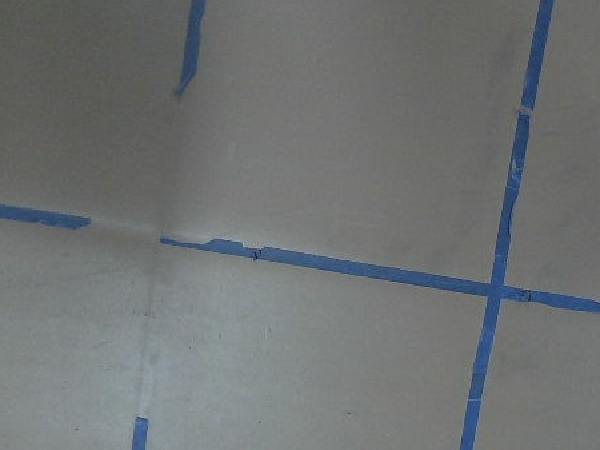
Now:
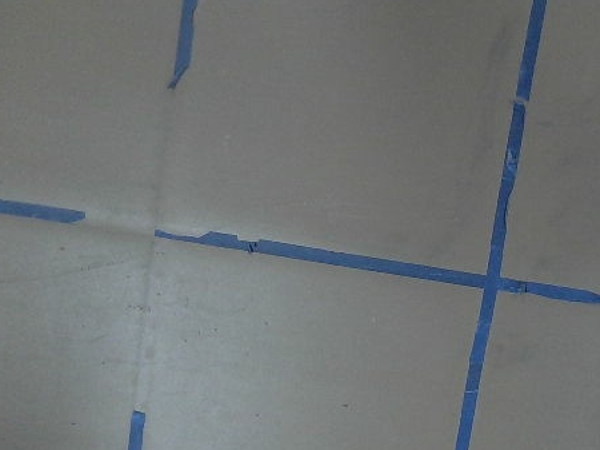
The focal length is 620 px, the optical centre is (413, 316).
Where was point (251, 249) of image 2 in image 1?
[255, 256]
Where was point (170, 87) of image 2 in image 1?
[176, 94]
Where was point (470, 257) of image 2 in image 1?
[474, 265]
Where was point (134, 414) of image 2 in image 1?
[137, 420]
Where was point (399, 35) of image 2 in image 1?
[404, 44]
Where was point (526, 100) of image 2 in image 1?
[530, 110]
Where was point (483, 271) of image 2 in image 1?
[487, 280]
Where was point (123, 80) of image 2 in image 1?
[129, 88]
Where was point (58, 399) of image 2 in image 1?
[61, 405]
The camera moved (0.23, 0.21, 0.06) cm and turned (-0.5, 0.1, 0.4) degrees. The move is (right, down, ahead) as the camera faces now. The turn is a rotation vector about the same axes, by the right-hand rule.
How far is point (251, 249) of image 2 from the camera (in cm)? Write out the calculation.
Same point in image 1: (255, 256)
Lens distortion: small
Without the rotation = (255, 256) rotated by (0.5, -0.1, -0.4) degrees = (253, 252)
Shift in y = 252 - 249 = 3 px, too small to triangulate
Depth ≈ 45.8 cm
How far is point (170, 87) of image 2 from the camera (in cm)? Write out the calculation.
Same point in image 1: (176, 94)
Lens distortion: small
Without the rotation = (176, 94) rotated by (0.5, -0.1, -0.4) degrees = (172, 89)
Shift in x = 172 - 170 = 2 px, too small to triangulate
Depth ≈ 44.2 cm
